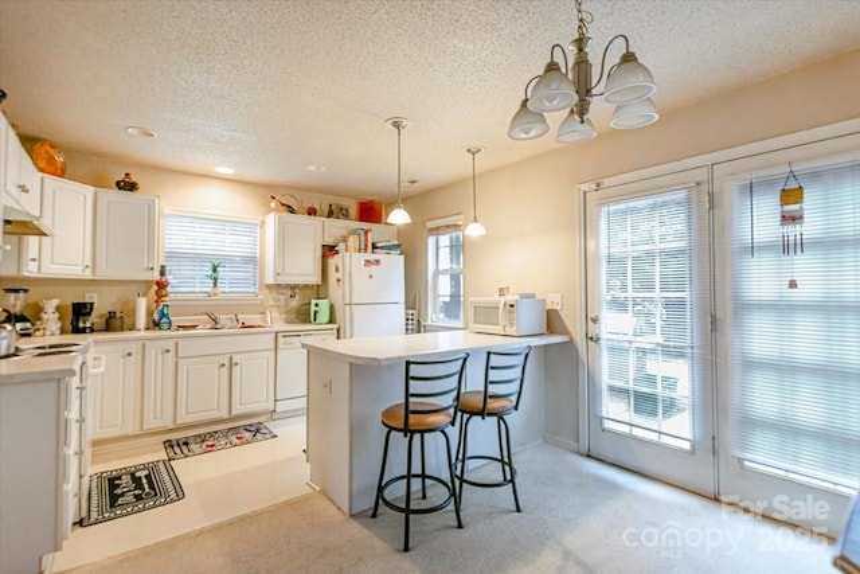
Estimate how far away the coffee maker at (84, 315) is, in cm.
349.2
